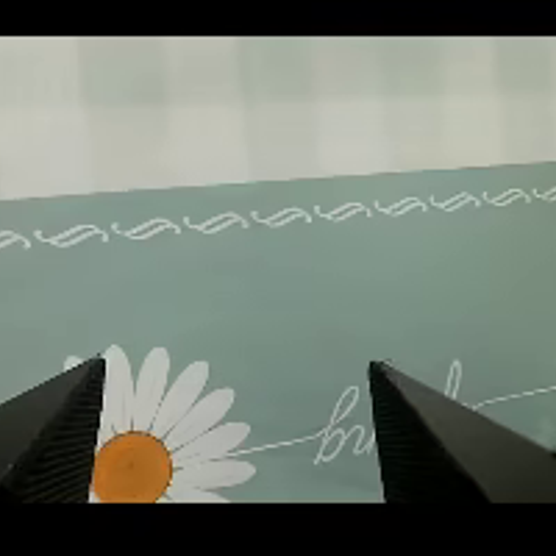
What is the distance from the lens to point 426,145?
0.375m

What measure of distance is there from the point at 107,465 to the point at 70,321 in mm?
69

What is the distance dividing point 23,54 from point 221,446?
0.677 feet

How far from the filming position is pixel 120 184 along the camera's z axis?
31.3cm

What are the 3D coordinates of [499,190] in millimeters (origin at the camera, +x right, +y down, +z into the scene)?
(128, -51, 393)

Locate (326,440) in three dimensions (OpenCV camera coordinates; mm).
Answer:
(25, 85, 349)

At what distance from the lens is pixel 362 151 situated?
0.361 meters

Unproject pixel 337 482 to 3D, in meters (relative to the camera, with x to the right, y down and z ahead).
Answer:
(0.031, 0.107, 0.350)

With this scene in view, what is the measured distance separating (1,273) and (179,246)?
0.082 m

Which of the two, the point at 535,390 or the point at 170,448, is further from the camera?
the point at 535,390

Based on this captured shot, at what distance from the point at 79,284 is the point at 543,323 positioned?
0.879ft

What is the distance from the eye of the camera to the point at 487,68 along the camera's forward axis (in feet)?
1.285

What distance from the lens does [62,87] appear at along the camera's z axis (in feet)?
0.999

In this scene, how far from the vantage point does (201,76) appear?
32.9cm

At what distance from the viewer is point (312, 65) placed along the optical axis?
35.1 cm

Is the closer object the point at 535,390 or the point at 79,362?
the point at 79,362

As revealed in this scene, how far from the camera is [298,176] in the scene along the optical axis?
347 millimetres

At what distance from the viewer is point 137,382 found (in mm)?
313

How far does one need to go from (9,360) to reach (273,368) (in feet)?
0.415

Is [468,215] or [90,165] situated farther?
[468,215]
